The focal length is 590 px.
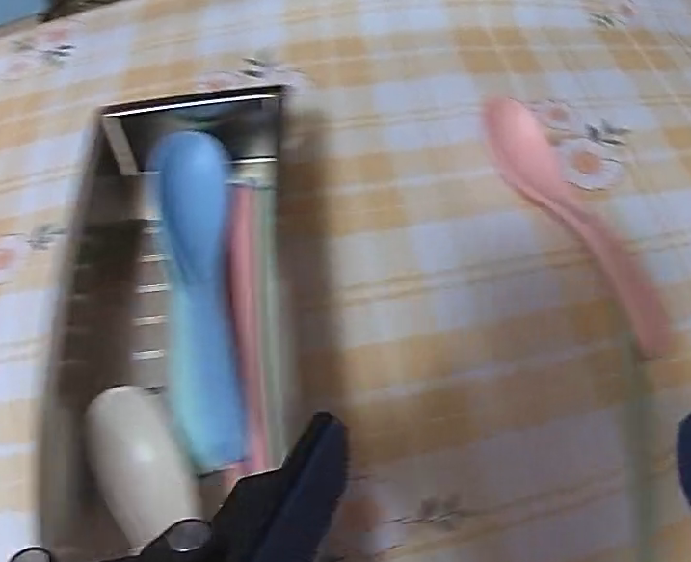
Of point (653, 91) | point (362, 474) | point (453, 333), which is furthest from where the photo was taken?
point (653, 91)

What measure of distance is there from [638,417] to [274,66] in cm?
27.5

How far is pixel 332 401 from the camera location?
0.228 meters

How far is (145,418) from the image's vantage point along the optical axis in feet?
0.673

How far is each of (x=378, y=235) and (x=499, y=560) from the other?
14.8 centimetres

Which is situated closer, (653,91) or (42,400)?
(42,400)

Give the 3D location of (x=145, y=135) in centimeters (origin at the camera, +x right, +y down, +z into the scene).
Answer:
(-10.2, -6.9, 27.6)

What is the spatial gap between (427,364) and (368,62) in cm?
19.4

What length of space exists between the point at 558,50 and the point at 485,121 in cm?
9.6

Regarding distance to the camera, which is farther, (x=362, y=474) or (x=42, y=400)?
(x=362, y=474)

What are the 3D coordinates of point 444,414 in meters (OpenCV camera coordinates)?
(0.037, 0.051, 0.222)

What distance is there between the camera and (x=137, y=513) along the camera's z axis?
195 mm

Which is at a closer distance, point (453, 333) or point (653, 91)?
point (453, 333)

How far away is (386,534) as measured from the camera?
0.654 feet

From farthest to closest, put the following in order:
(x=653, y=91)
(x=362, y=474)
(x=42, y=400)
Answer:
(x=653, y=91), (x=362, y=474), (x=42, y=400)

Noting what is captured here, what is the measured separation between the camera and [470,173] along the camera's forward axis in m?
0.286

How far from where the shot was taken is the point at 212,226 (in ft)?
0.825

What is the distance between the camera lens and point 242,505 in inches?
3.47

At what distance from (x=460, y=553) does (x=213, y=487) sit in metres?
0.093

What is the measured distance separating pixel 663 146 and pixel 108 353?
1.008ft

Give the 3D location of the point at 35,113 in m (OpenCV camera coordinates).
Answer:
(-0.204, -0.100, 0.331)

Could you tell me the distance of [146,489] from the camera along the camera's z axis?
0.197 meters

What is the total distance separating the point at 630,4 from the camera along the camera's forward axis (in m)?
0.375
